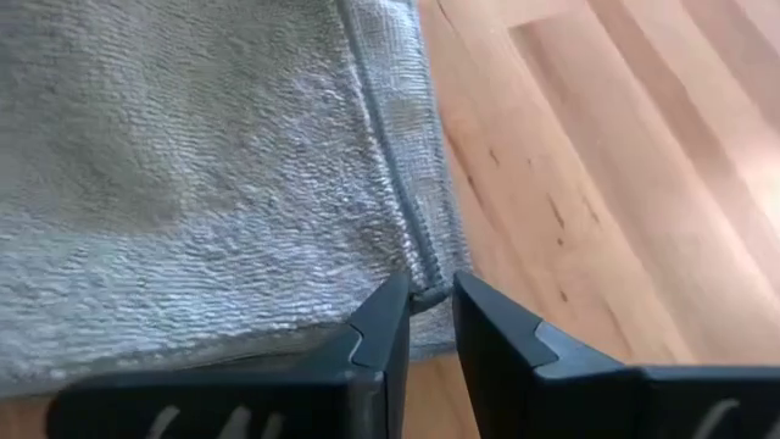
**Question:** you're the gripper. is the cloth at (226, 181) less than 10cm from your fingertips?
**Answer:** yes

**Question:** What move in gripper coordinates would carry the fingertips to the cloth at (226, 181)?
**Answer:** 6.7cm to the left, 2.2cm up and 3.2cm forward

